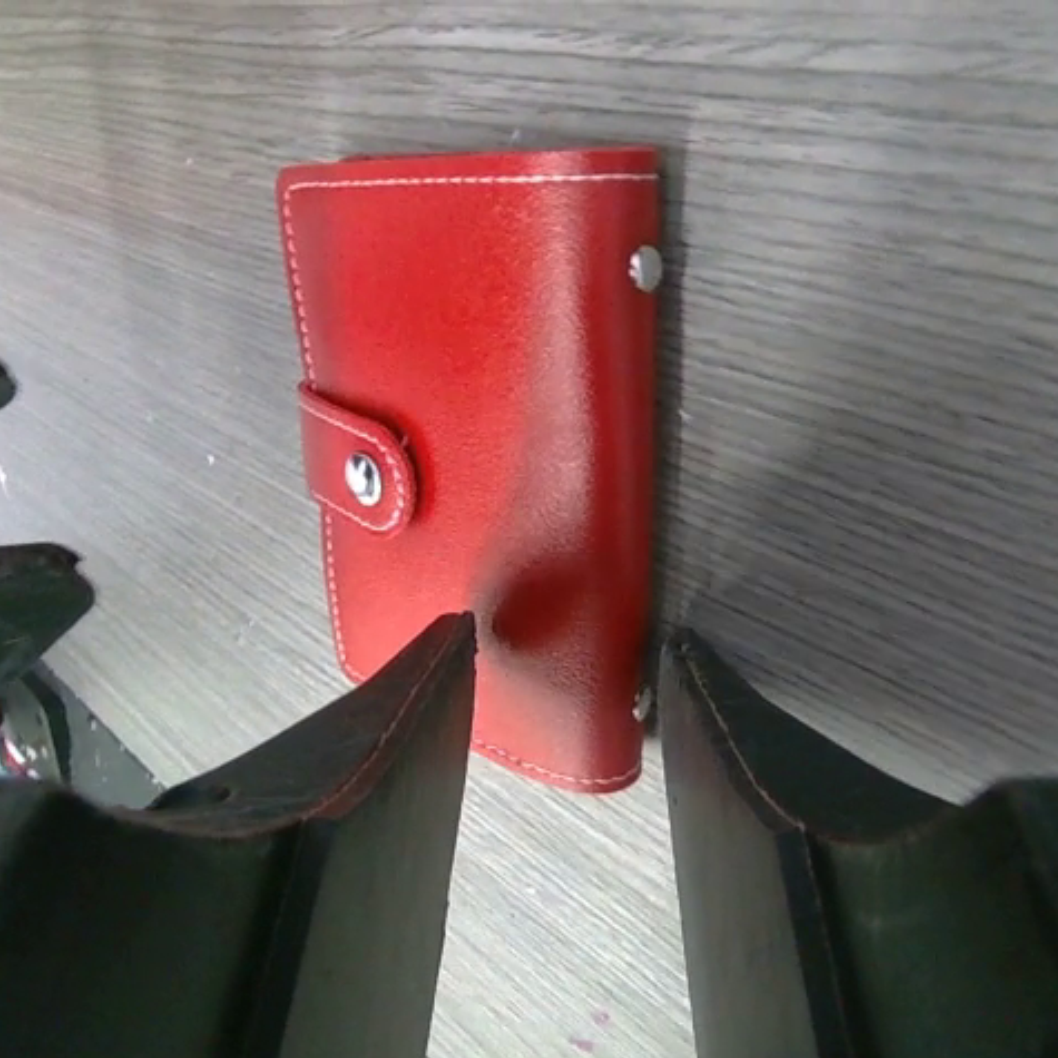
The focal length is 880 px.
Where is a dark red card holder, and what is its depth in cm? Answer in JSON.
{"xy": [475, 301], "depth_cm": 13.2}
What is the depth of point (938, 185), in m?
0.102
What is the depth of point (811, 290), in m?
0.116
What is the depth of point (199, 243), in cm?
21.3
